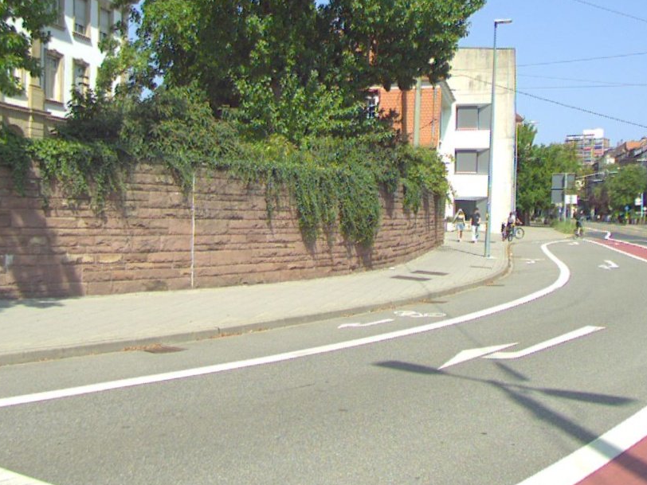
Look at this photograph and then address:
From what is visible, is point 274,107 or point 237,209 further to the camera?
point 274,107

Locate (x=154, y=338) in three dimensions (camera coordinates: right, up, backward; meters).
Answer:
(-2.13, -1.16, -9.82)

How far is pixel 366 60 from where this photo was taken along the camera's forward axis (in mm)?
25394

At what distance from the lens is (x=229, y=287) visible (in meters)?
15.2

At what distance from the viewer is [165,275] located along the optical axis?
14288 millimetres

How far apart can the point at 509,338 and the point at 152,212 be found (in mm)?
6625

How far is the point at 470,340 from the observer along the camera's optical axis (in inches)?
414

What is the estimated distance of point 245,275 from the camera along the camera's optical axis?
52.6ft

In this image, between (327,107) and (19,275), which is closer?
(19,275)

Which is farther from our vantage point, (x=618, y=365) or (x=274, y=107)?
(x=274, y=107)

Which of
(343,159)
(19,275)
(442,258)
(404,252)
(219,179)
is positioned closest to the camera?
(19,275)

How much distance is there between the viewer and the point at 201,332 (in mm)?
10500

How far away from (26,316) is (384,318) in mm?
5362

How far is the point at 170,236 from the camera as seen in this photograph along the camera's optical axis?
47.1 ft

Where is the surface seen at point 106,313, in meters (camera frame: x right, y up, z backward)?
(-3.15, -0.99, -11.22)

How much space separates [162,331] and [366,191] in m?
10.6

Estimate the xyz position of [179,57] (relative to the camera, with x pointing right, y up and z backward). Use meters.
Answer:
(-5.58, 6.91, -30.03)

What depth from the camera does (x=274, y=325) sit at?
11735 millimetres

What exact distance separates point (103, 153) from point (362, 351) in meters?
6.11

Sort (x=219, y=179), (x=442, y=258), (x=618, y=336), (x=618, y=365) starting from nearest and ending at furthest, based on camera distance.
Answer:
(x=618, y=365)
(x=618, y=336)
(x=219, y=179)
(x=442, y=258)

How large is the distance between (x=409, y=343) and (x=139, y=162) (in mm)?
6187

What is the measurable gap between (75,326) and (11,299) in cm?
252

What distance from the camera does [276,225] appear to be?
664 inches
